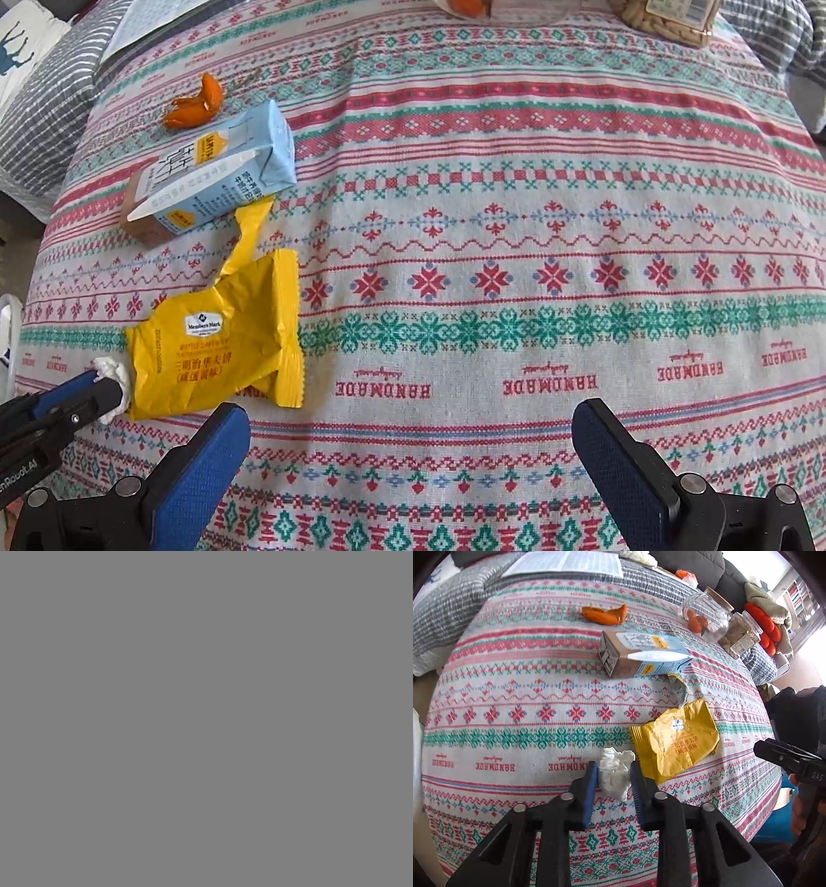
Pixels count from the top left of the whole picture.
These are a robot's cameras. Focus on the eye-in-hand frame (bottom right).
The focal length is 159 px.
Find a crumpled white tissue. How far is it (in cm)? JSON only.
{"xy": [615, 774], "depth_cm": 11.5}
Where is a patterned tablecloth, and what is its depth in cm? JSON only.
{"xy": [521, 716], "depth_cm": 12.8}
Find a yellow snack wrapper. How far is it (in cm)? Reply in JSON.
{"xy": [676, 744], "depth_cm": 15.3}
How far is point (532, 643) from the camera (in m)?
0.160
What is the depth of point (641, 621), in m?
0.247
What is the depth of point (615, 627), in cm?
21.6
